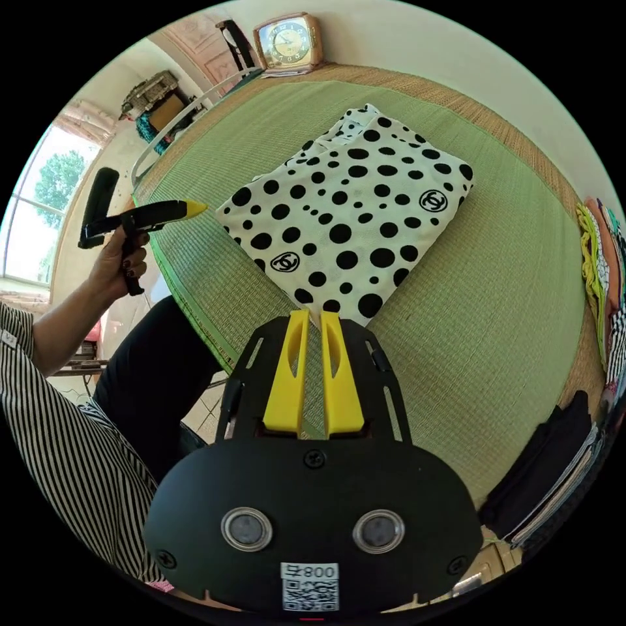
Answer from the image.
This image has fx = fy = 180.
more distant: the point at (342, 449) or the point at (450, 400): the point at (450, 400)
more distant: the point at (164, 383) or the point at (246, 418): the point at (164, 383)
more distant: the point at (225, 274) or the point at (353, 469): the point at (225, 274)
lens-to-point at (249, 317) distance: 0.189 m
